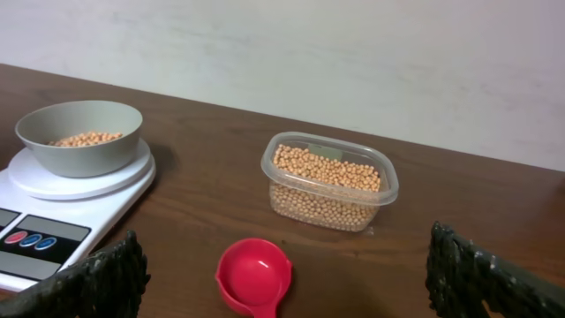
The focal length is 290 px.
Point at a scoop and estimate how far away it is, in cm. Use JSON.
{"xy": [253, 274], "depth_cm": 26.7}
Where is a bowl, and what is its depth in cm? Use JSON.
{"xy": [71, 118], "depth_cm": 34.8}
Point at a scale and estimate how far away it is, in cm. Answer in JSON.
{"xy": [62, 211], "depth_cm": 28.4}
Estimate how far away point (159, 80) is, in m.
0.613
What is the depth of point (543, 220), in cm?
43.0
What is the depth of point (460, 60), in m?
0.534
